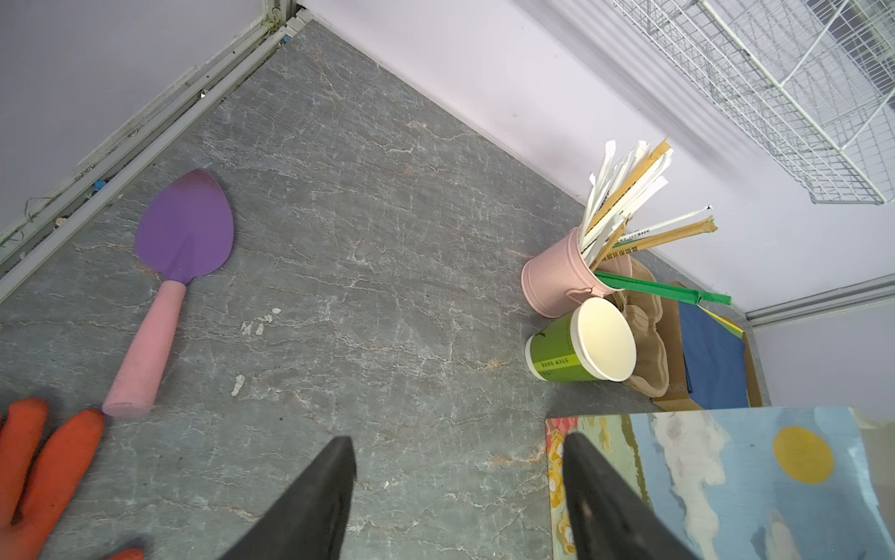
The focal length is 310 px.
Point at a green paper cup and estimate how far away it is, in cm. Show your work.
Pixel: (582, 348)
Opposite edges: (580, 305), (580, 380)
Span in the image = 380 - 305 = 75 px
Actual span: about 8.0 cm
Depth = focal length * actual span / span in the image = 310 * 8.0 / 75 = 33.1 cm
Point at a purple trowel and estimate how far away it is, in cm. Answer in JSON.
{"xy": [184, 232], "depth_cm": 29.7}
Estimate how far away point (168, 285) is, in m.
0.271
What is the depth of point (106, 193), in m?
0.297
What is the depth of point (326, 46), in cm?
47.4
